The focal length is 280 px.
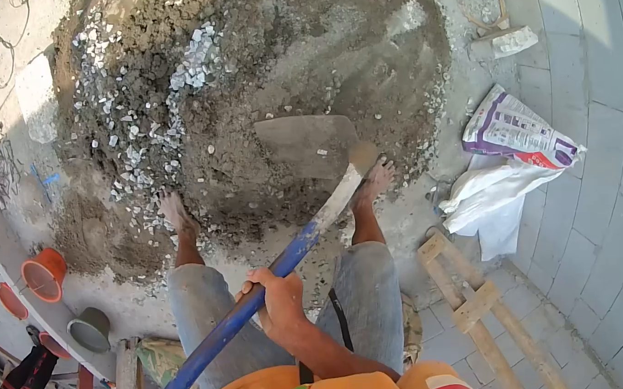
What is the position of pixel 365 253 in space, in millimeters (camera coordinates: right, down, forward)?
(131, 140, 660)

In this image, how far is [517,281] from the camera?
1.347 meters

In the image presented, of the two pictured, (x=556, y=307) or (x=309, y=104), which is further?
(x=556, y=307)

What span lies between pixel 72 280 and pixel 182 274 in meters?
1.001

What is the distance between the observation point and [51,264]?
81.6cm

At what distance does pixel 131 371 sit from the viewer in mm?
1011

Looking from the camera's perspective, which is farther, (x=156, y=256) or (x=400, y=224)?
(x=400, y=224)

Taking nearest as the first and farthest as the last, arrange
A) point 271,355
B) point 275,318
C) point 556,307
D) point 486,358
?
point 275,318
point 271,355
point 486,358
point 556,307

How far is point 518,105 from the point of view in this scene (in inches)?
32.26

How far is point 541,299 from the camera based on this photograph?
3.792ft

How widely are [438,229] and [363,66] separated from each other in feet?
2.599

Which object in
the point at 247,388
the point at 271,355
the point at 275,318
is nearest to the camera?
the point at 275,318

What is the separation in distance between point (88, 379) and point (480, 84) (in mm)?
2549

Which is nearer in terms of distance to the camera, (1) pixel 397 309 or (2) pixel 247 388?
(2) pixel 247 388

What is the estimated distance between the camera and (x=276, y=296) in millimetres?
364

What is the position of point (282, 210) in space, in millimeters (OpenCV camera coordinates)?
(-101, 54, 975)

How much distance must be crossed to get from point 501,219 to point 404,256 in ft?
1.970

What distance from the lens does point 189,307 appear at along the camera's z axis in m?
0.510

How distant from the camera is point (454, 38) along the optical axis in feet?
2.889

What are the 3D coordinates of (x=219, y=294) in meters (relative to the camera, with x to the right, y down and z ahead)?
(-0.207, 0.223, 0.581)

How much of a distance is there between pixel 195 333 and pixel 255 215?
1.727ft

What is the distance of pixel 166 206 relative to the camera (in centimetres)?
88.5

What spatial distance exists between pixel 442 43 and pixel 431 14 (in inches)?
4.69
